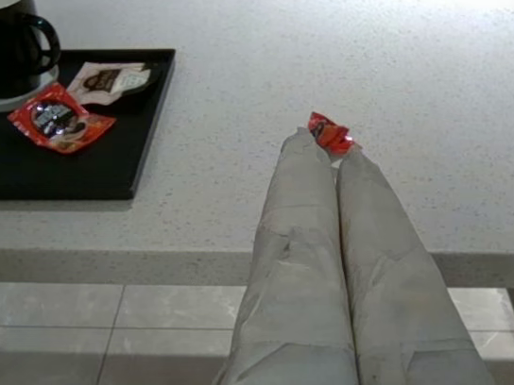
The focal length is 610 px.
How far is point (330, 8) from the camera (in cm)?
78.8
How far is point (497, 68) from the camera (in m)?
0.664
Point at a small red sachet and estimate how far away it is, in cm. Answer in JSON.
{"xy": [62, 127], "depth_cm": 55.9}
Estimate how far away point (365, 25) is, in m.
0.747
